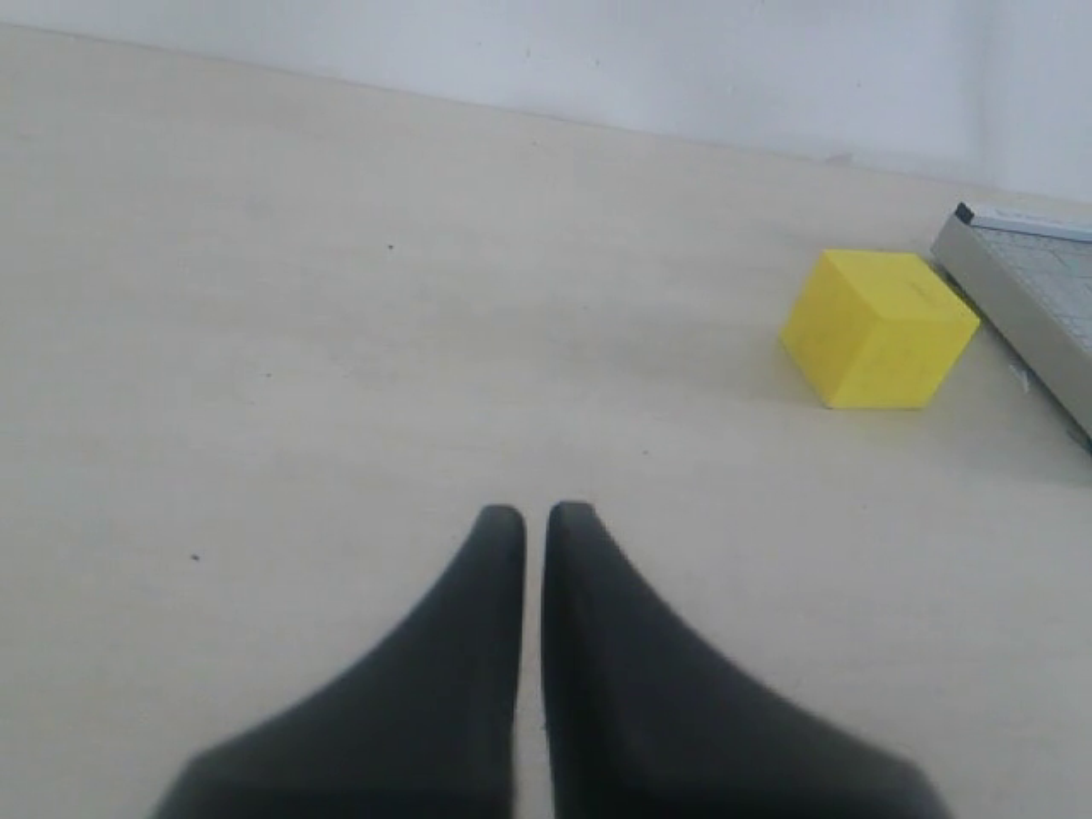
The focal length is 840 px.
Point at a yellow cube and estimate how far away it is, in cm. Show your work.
Location: (877, 331)
Opposite edges: (805, 285), (943, 377)
Span in the image = √((943 - 805)² + (377 - 285)²) = 166 px
True span ≈ 8.4 cm
Depth = focal length × true span / span in the image = 840 × 8.4 / 166 = 42.5 cm
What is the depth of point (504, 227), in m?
0.523
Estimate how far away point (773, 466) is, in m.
0.394
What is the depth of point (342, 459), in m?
0.344
